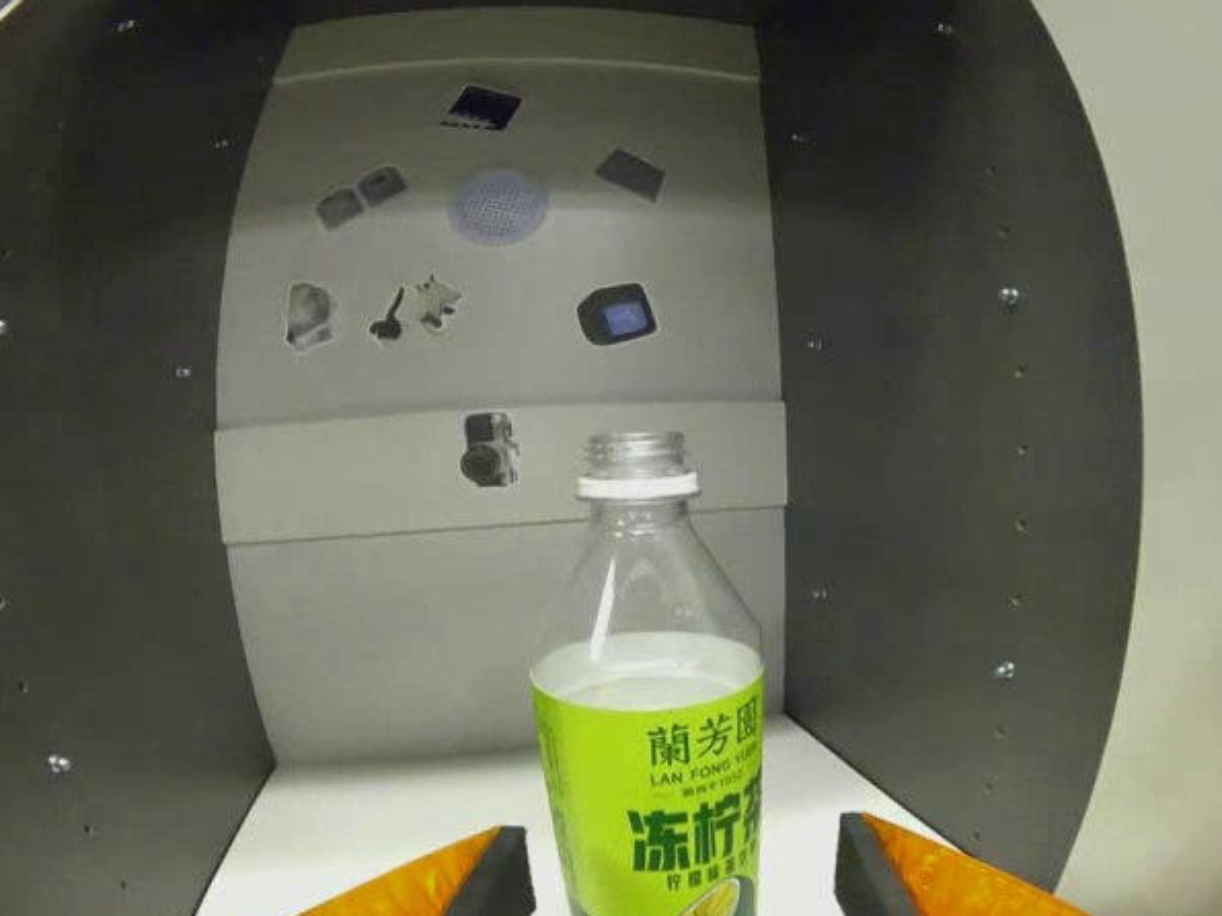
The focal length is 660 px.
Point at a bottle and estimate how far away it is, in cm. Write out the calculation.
Pixel: (645, 674)
Endpoints: (537, 717), (762, 717)
Span in pixels = 762 − 537 = 225 px
True span ≈ 5.4 cm
Depth = focal length × true span ÷ span in pixels = 660 × 5.4 ÷ 225 = 15.8 cm
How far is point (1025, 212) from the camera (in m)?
0.18
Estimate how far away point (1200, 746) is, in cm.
13.1
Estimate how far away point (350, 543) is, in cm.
33.9
